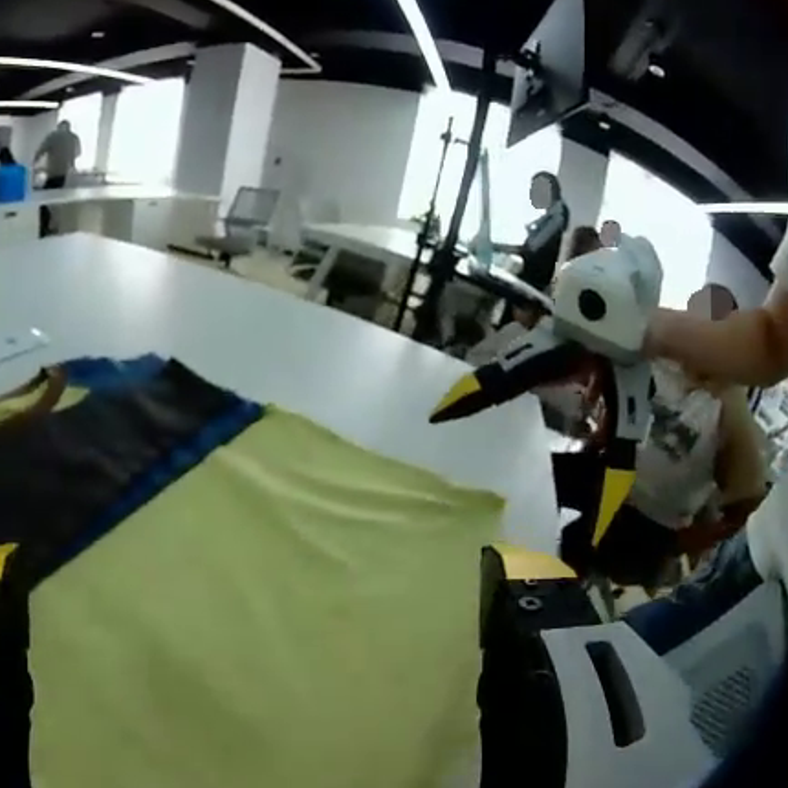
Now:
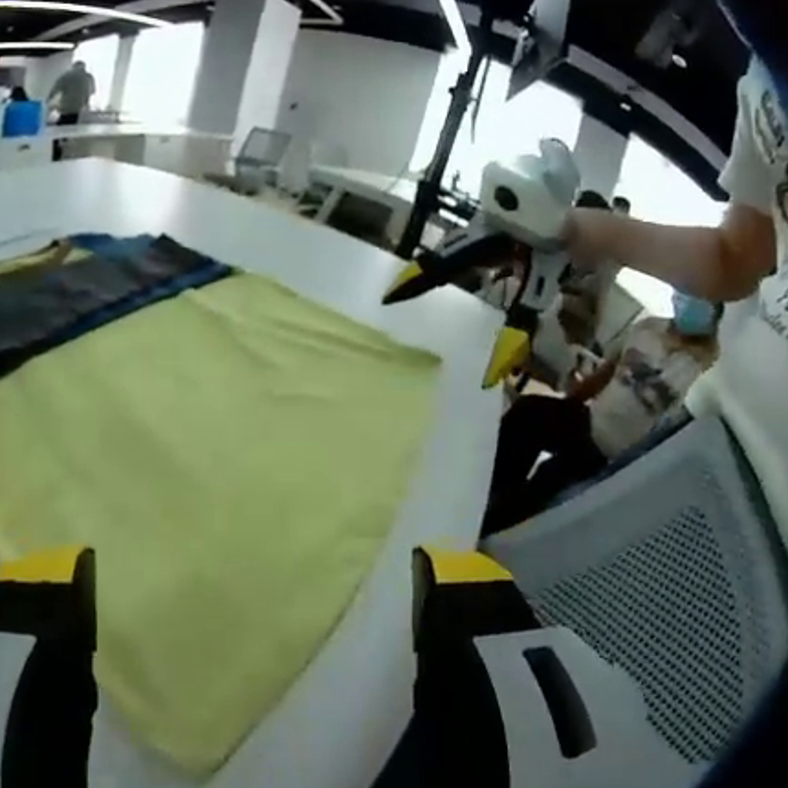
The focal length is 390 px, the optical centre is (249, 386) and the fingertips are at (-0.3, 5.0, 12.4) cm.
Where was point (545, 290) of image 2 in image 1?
[637, 414]
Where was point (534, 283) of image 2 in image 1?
[624, 406]
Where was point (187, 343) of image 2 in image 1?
[224, 537]
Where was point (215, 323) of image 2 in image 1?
[253, 500]
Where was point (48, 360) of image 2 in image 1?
[60, 588]
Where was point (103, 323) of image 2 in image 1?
[119, 521]
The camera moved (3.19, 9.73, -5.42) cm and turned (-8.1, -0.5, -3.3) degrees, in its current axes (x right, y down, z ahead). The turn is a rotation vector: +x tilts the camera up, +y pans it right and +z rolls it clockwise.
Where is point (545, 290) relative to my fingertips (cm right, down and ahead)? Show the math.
In image 1: (637, 414)
Lens distortion: too large to triangulate
Depth ≈ 21.7 cm
Right of the camera ≈ 21.5 cm
Down from the camera ≈ -7.0 cm
From the fingertips = (right, down, depth) − fingertips = (21.5, -7.0, 21.7) − (-0.3, 5.0, 12.4) = (21.8, -12.0, 9.3) cm
If I closed now, would that point be between the fingertips? no
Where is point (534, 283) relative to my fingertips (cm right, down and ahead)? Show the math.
In image 1: (624, 406)
Lens distortion: too large to triangulate
Depth ≈ 22.3 cm
Right of the camera ≈ 21.0 cm
Down from the camera ≈ -7.6 cm
From the fingertips = (right, down, depth) − fingertips = (21.0, -7.6, 22.3) − (-0.3, 5.0, 12.4) = (21.3, -12.6, 9.9) cm
If I closed now, would that point be between the fingertips? no
